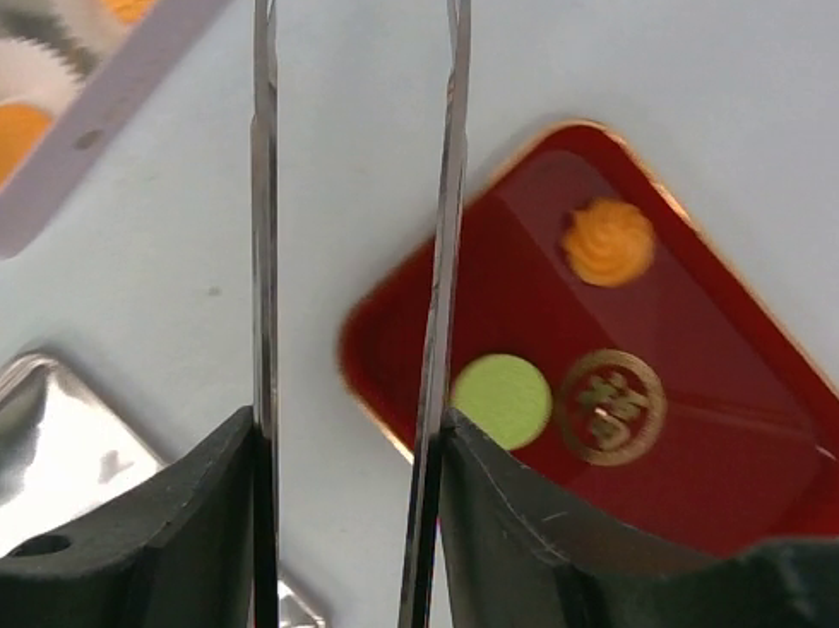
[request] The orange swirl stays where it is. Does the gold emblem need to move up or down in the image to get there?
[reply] Up.
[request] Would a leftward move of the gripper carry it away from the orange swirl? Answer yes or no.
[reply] Yes.
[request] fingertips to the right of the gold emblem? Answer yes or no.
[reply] No.
